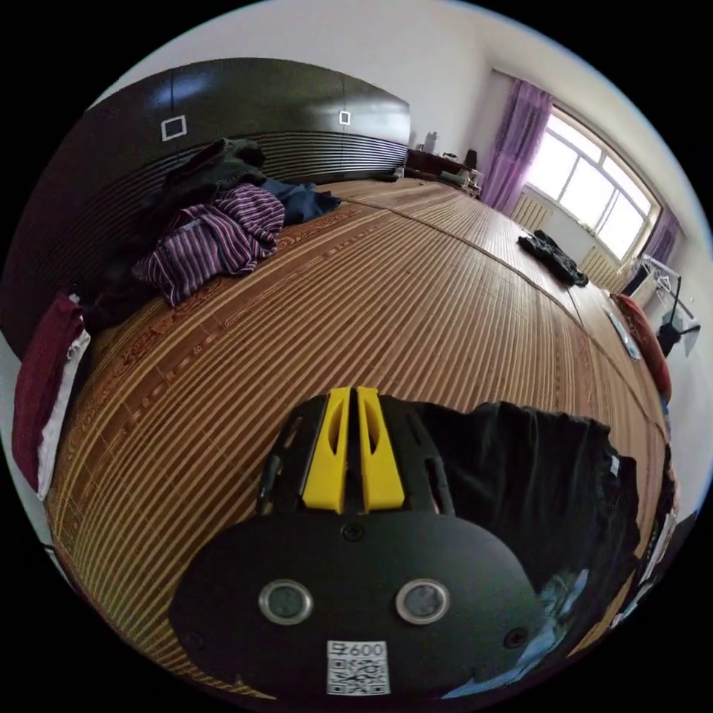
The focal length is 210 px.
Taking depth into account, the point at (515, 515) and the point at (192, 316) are 51cm apart.
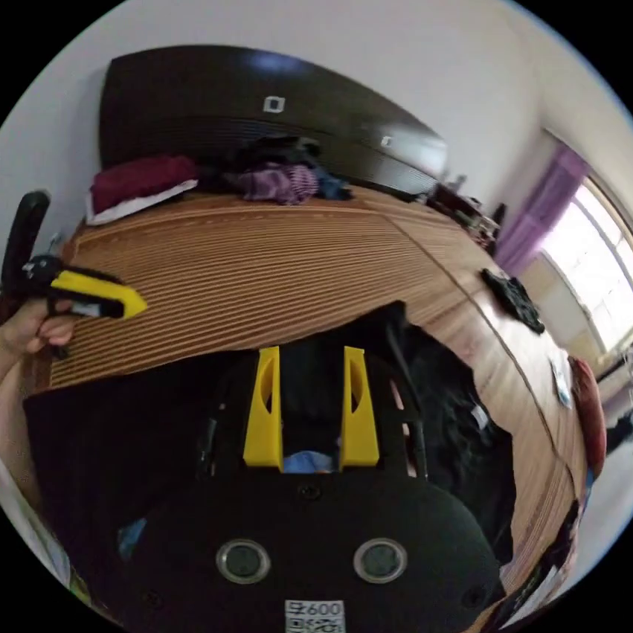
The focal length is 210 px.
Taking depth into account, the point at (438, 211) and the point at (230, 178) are 180cm apart.
